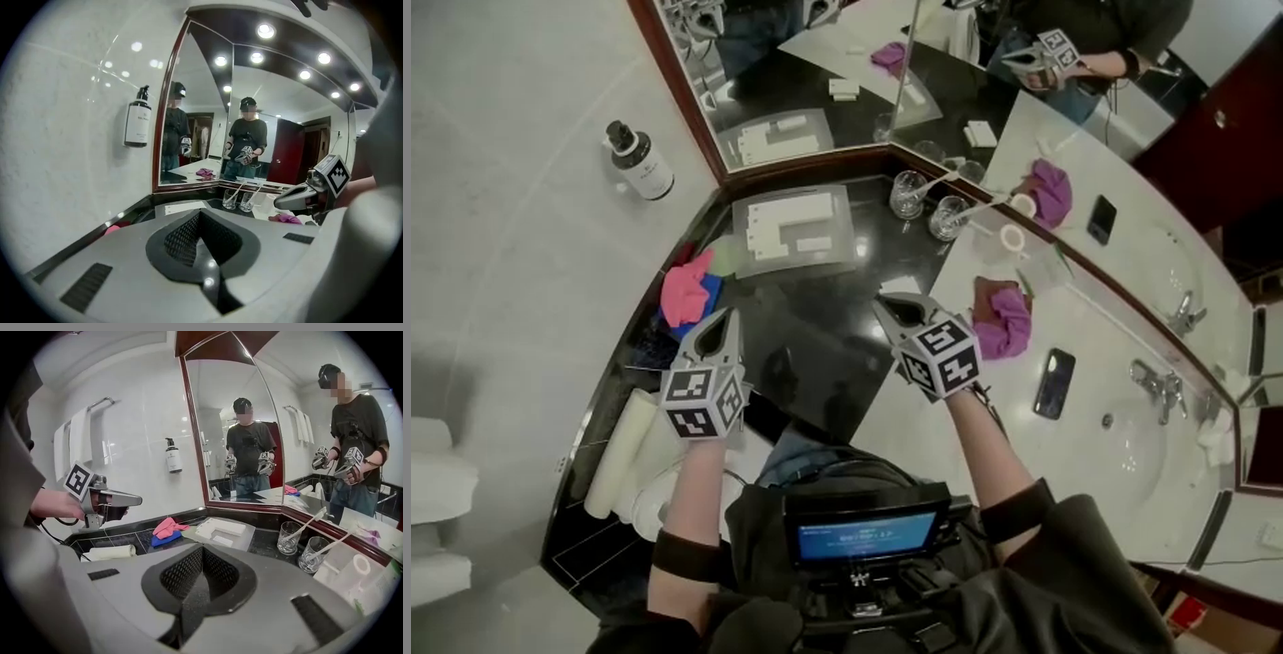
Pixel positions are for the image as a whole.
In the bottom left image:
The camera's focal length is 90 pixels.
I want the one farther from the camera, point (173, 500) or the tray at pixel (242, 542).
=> Point (173, 500).
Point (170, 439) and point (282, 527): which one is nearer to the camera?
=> Point (282, 527).
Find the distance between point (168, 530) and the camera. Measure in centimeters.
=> 46.6 cm.
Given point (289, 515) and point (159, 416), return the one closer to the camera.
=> Point (289, 515).
